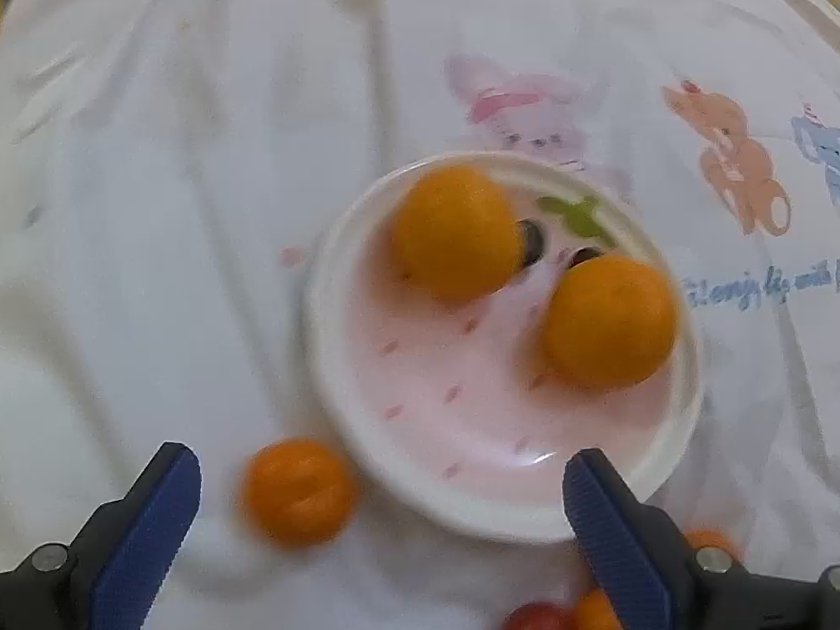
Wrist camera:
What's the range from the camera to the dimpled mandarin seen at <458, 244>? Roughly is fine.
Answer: 22 centimeters.
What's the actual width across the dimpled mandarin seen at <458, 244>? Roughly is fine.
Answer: 6 centimeters.
